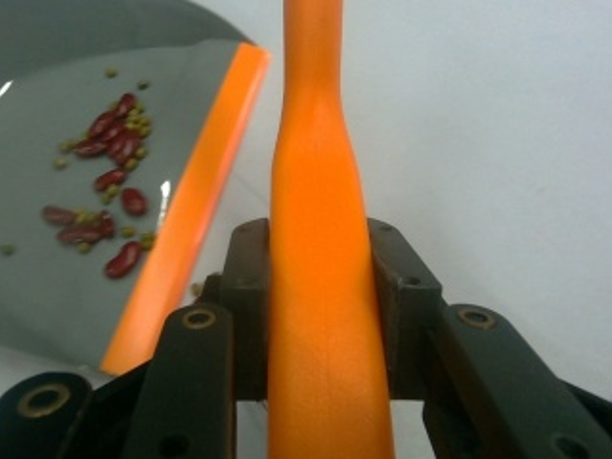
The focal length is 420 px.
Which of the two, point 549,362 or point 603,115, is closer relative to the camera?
point 549,362

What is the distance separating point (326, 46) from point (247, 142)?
8.7 cm

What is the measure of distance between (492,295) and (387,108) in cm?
9.8

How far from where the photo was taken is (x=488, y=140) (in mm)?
193

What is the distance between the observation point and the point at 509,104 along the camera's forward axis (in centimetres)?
20.4

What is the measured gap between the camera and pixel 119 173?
181 millimetres

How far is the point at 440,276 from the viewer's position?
0.16m

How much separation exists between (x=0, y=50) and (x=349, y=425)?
0.24 meters

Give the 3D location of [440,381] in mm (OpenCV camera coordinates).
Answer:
(23, 26, 74)

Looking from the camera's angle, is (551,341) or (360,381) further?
(551,341)

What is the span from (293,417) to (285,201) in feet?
0.15

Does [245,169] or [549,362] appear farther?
[245,169]

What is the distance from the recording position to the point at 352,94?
8.12 inches

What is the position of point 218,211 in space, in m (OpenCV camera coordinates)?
(-0.037, -0.008, 0.174)

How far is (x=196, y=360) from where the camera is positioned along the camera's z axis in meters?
0.06

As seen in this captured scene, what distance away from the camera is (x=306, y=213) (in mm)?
94

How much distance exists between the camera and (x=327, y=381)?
0.07 meters
